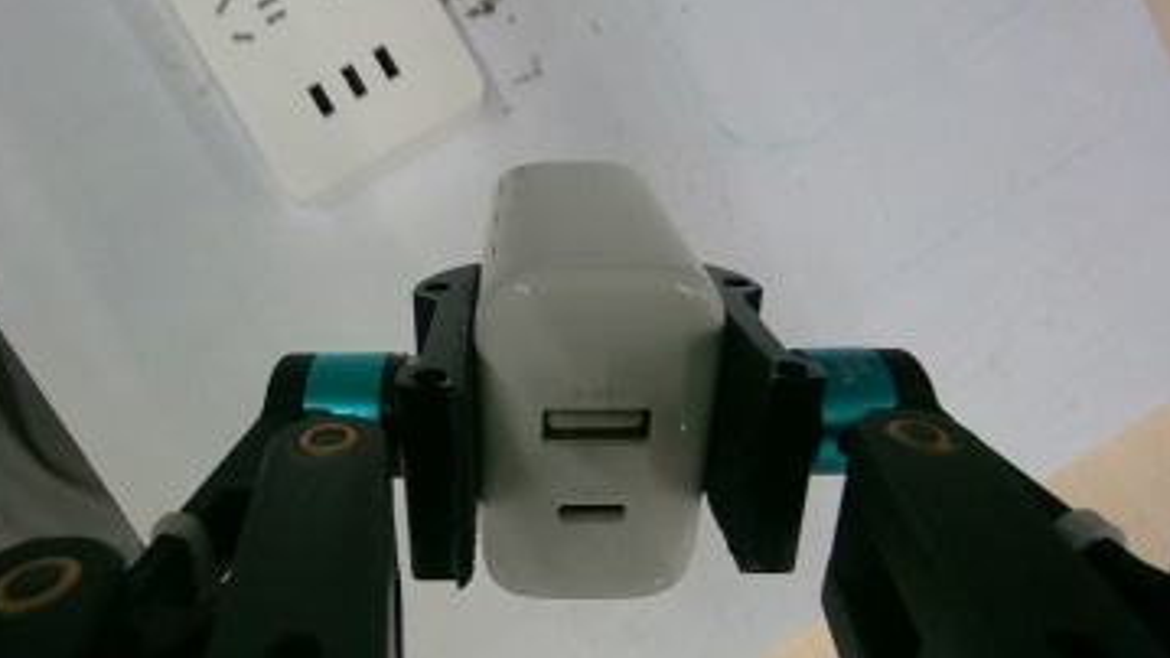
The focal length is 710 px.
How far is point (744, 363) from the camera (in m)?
0.091
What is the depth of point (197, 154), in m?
0.288
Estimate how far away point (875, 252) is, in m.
0.315
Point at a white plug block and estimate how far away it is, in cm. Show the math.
Position in the image: (601, 304)
Edge pixels: (480, 379), (715, 379)
Apparent span = 715 - 480 = 235 px
Real span ≈ 3.1 cm
Depth = focal length * real span / apparent span = 710 * 3.1 / 235 = 9.4 cm
